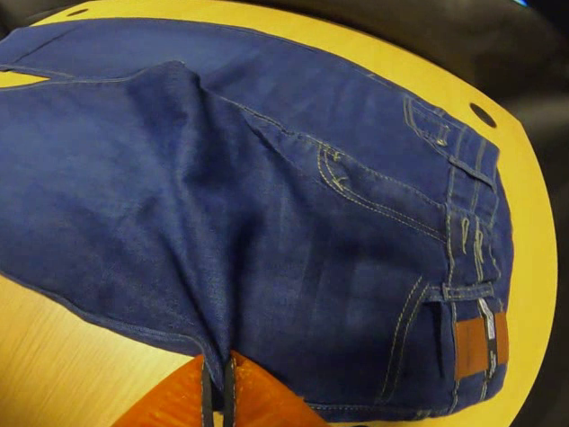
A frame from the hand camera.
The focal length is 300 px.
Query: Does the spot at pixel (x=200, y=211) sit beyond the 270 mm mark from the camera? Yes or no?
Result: no
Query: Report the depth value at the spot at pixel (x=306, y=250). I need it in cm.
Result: From where the picture was taken, the spot at pixel (x=306, y=250) is about 18.1 cm away.
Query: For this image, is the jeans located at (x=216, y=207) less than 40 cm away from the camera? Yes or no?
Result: yes
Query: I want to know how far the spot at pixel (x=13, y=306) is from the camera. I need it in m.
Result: From the lens, the spot at pixel (x=13, y=306) is about 0.123 m away.
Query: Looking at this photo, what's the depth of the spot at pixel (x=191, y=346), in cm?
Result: The spot at pixel (x=191, y=346) sits 13.5 cm from the camera.
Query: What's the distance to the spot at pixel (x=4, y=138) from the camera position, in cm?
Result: In camera coordinates, the spot at pixel (x=4, y=138) has a depth of 16.9 cm.
